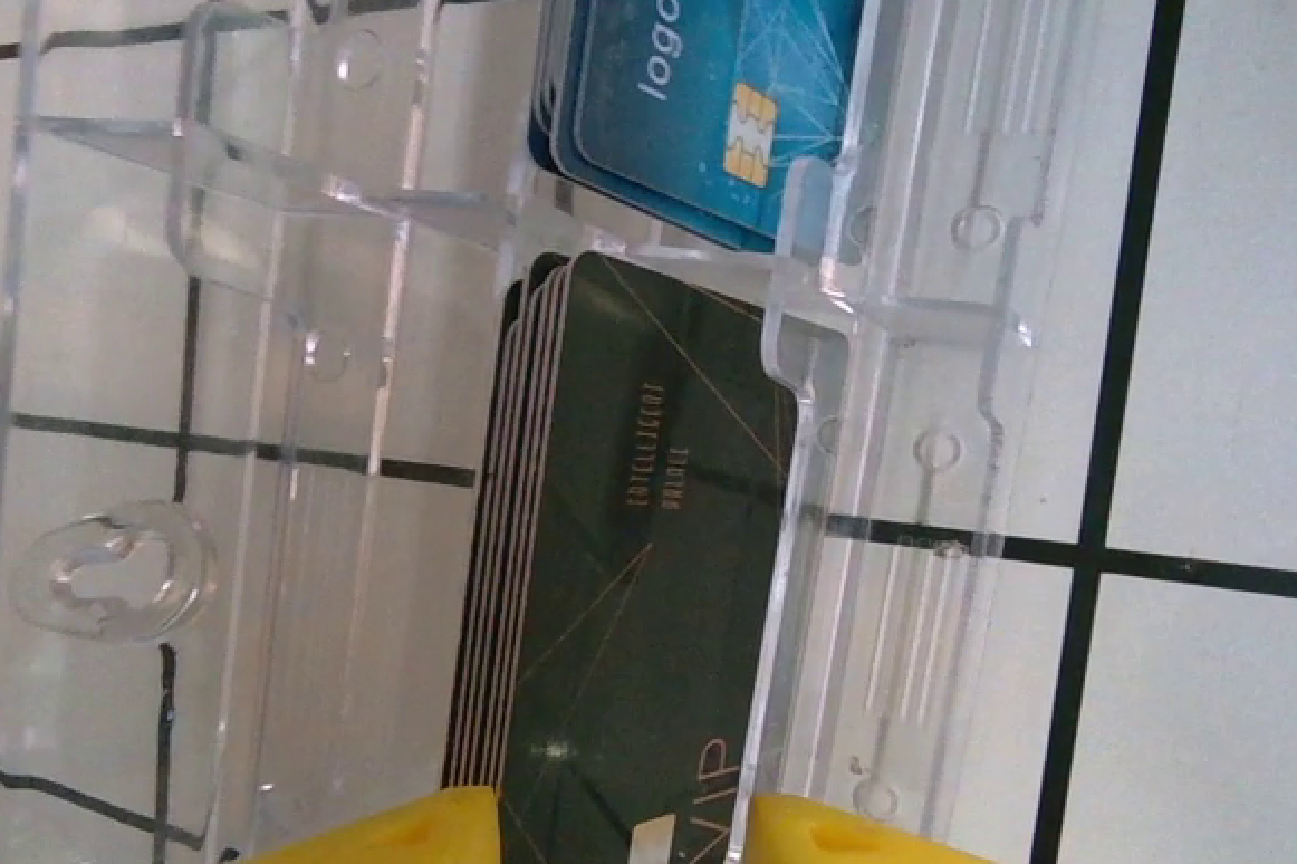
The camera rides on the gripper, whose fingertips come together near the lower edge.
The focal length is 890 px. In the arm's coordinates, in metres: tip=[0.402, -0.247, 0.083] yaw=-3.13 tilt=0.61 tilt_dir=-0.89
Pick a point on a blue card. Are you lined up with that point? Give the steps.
Blue card: at (713, 81)
Going straight down, the gripper lands at: (698, 773)
Offset right in the picture ≈ 0.007 m
Offset up in the picture ≈ 0.086 m
Picture right, in the arm's axes = (cos(yaw), sin(yaw)) = (cos(-3.13), sin(-3.13)) = (-1.000, -0.012)
Picture up, in the arm's axes = (-sin(yaw), cos(yaw)) = (0.012, -1.000)
Move = offset right × picture right + offset up × picture up = 0.007 × (-1.000, -0.012) + 0.086 × (0.012, -1.000) = (-0.006, -0.086) m
New position = tip + move = (0.402, -0.247) + (-0.006, -0.086) = (0.396, -0.333) m
Distance to move = √((-0.006)² + (-0.086)²) = 0.086 m
Lined up (within 0.02 m)? 0.086 ≥ 0.02, so no
